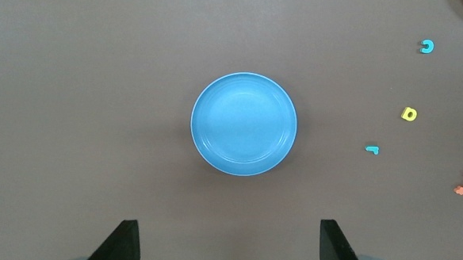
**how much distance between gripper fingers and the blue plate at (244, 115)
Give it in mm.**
427

